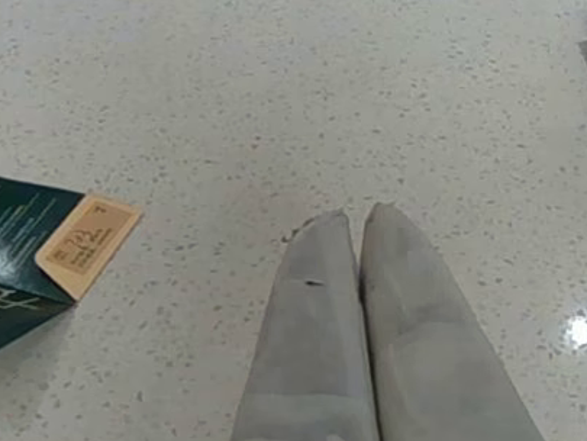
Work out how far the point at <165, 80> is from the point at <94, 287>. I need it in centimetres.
16.9 cm.
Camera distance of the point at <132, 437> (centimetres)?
35.4 cm.
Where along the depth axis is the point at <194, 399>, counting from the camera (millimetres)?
367 mm.
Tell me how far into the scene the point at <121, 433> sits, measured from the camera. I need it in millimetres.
355 mm.
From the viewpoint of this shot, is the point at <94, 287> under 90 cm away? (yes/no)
Yes.
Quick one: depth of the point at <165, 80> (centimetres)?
54.3 cm.
